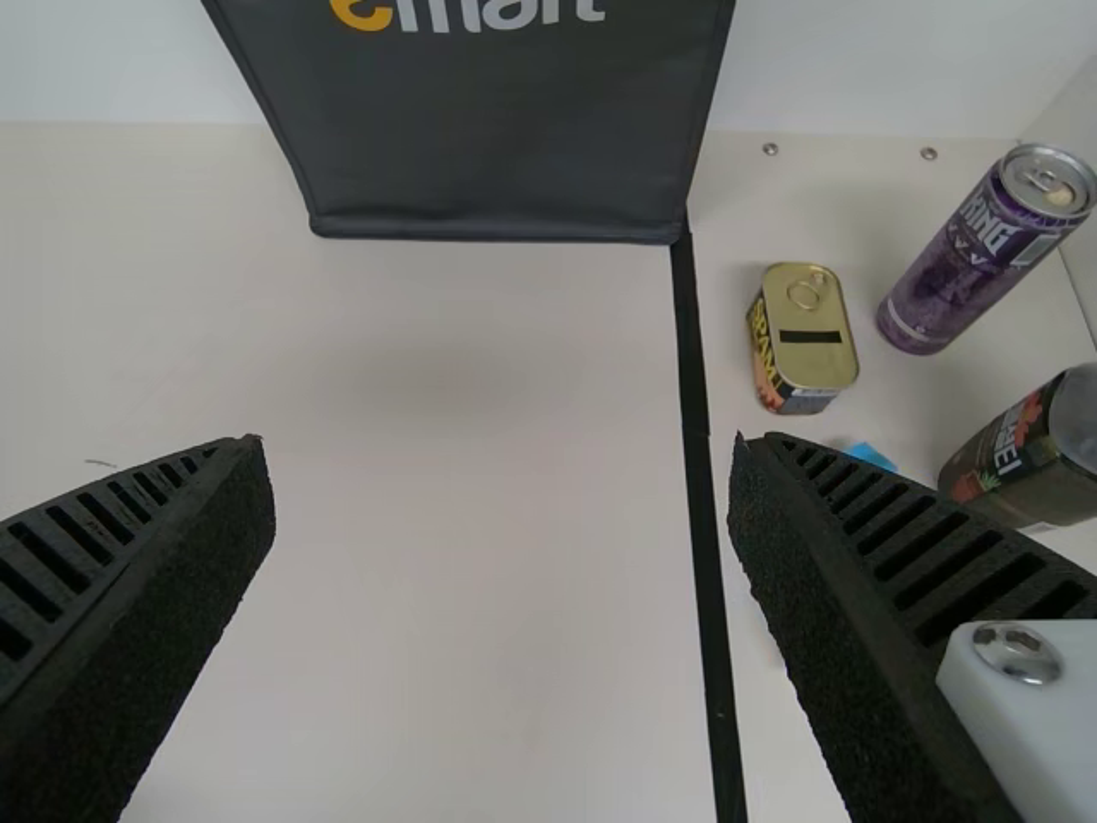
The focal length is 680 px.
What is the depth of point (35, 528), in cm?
8.1
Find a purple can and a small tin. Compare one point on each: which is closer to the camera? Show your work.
Purple can: at (1037, 192), depth ~ 37.8 cm
Small tin: at (806, 355), depth ~ 45.0 cm
Compare the depths: 37.8 < 45.0
Answer: purple can
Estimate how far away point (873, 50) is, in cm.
53.1
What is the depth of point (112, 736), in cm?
7.0
